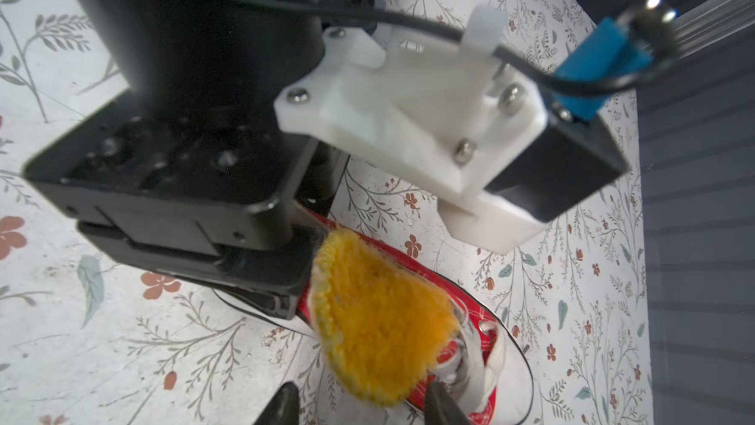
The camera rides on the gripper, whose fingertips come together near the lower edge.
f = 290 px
[request] In this image, is the fuzzy orange insole near (381, 332) less than 6 centimeters from the tips of the fingers? (Y/N)
[reply] Y
